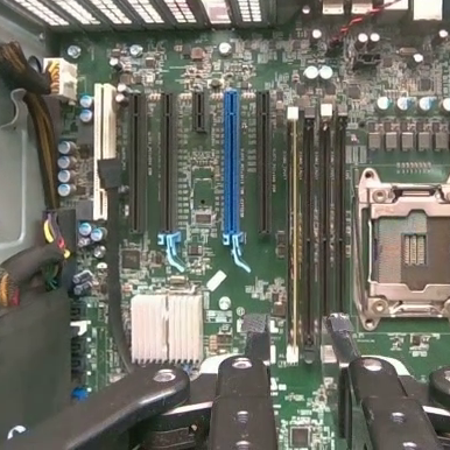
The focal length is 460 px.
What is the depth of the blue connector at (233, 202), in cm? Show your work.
Actual size ≈ 11.0 cm
Opposite edges: (226, 89), (237, 264)
Size in the image = √((237 − 226)² + (264 − 89)²) = 175 px
Depth = focal length × actual size / size in the image = 460 × 11.0 / 175 = 28.9 cm
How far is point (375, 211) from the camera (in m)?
0.290
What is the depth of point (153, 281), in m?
0.300
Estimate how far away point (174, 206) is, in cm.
29.5
